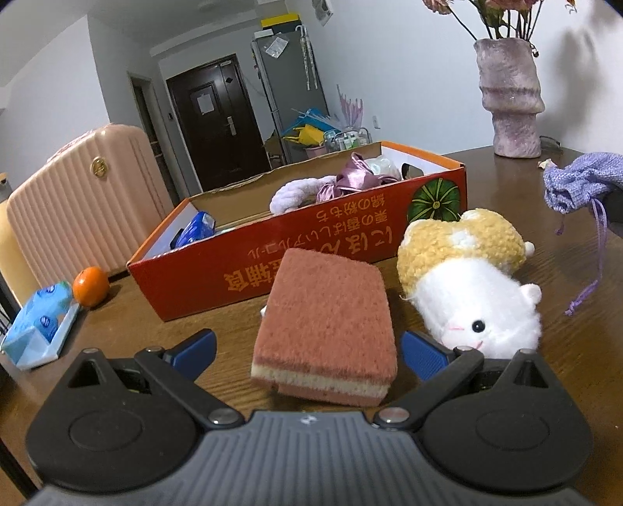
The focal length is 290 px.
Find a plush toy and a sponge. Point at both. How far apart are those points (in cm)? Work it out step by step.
Plush toy: pixel (473, 280), depth: about 13.7 cm
Sponge: pixel (327, 331), depth: about 14.2 cm
Gap across the image: about 8.1 cm
Depth gap = 14.2 - 13.7 = 0.5 cm
Total distance = sqrt(gap across the image^2 + depth gap^2) = sqrt(8.1^2 + 0.5^2) = 8.1 cm
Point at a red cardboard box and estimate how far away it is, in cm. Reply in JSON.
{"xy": [249, 269], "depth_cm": 24.8}
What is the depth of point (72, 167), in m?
0.31
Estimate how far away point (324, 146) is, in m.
2.17
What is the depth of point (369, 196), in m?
0.23
